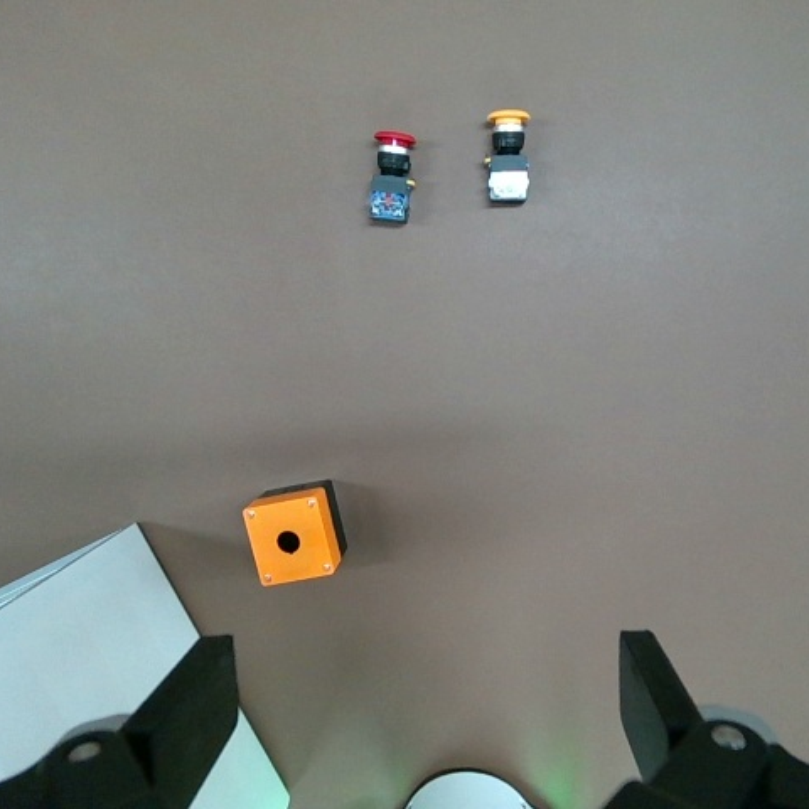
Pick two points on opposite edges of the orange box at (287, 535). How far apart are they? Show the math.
Actual span ≈ 8.7 cm
Opposite edges: (251, 544), (341, 523)
Span in the image = √((341 − 251)² + (544 − 523)²) = 92 px
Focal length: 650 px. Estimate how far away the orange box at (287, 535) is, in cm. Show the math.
Distance = focal length × actual span / span in the image = 650 × 8.7 / 92 = 61.5 cm
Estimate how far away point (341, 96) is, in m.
0.60
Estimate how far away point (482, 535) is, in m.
0.67
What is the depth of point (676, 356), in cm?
63.8
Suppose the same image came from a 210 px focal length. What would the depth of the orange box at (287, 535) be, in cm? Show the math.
Distance = focal length × actual span / span in the image = 210 × 8.7 / 92 = 19.9 cm
